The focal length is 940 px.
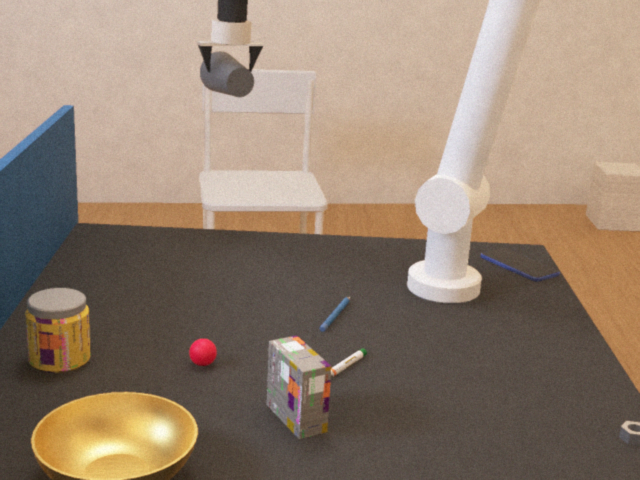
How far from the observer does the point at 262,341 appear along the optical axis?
4.837 ft

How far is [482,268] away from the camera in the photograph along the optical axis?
5.961 feet

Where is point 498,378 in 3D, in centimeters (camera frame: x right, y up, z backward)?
(26.6, -20.7, -140.1)

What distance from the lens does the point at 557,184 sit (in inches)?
194.10

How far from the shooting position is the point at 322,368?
1.20 m

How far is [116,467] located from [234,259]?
708 millimetres

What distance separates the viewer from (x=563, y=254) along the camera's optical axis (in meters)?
4.26

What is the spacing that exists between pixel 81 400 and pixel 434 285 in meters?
0.69

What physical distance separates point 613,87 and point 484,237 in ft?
3.66

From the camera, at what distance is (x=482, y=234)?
175.41 inches

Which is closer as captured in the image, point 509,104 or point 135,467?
point 135,467

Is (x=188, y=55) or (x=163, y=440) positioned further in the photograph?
(x=188, y=55)

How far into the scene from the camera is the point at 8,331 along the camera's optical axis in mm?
1461

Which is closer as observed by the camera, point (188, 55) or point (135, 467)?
point (135, 467)

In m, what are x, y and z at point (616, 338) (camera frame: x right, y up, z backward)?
(1.090, -0.362, -3.455)

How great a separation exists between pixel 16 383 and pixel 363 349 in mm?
508

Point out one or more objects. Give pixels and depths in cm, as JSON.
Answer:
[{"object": "bowl", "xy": [115, 438], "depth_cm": 117.5}, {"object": "box", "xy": [298, 386], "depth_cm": 119.8}]

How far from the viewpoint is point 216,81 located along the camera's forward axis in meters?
1.77
